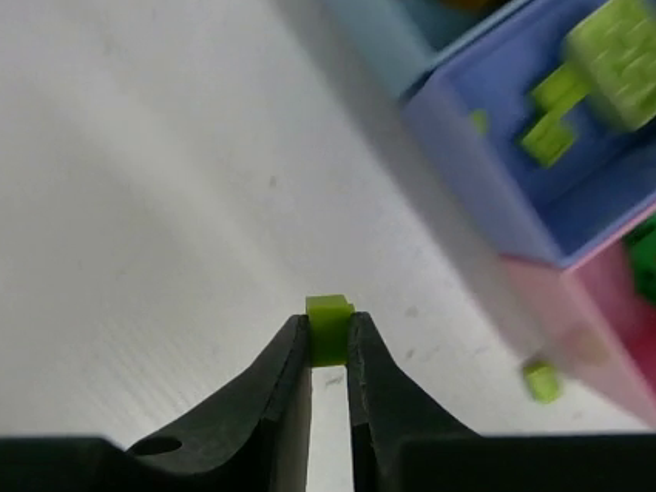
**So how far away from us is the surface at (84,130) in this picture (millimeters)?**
I'd say 249 mm.

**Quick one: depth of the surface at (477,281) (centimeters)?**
Estimated at 26 cm.

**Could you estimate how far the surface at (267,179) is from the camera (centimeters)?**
That's 25 cm.

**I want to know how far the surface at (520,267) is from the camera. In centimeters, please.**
About 23 cm from the camera.

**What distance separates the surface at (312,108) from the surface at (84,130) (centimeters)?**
~9 cm

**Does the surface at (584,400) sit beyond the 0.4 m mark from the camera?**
No.

